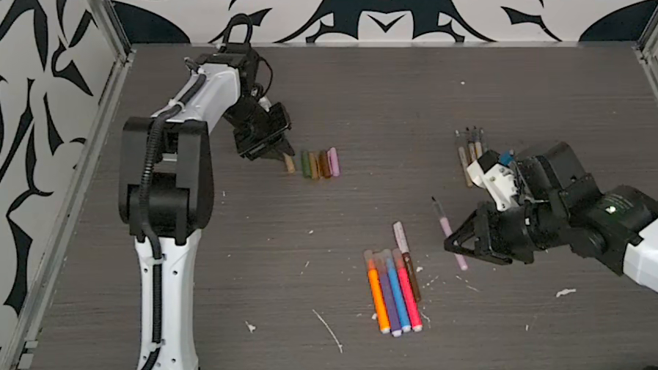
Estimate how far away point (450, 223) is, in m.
0.788
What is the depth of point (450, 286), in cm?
89.7
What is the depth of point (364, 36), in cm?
125.5
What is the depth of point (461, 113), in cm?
113.2
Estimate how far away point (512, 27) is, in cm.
124.6
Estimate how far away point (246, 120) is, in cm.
90.0
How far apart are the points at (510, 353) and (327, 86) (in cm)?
64.1
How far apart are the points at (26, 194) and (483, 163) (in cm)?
75.8
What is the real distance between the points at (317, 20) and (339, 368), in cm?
70.4
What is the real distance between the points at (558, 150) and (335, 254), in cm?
45.3
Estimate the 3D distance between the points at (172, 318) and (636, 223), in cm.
51.4
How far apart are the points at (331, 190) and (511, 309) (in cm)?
36.4
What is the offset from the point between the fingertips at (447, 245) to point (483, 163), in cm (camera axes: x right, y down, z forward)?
4.6, -11.6, -1.2
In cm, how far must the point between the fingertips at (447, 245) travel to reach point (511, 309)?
19.5
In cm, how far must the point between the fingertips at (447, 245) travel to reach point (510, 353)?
20.8
